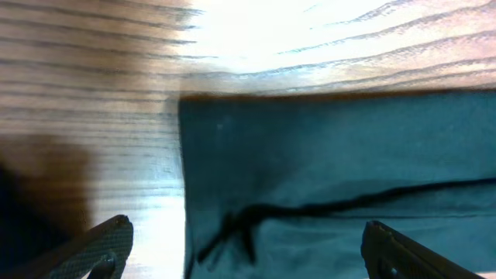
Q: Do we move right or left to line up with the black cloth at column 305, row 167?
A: Right
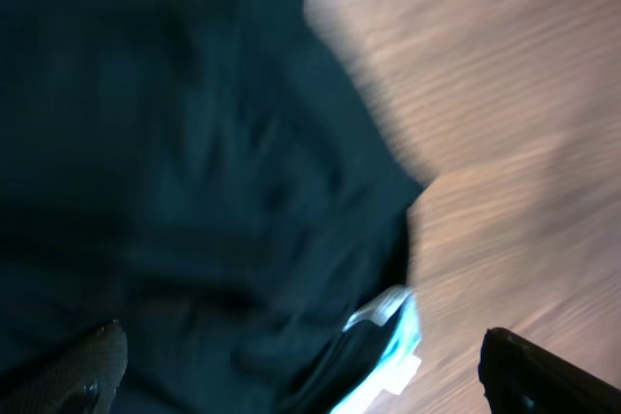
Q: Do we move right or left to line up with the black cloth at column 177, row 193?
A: Left
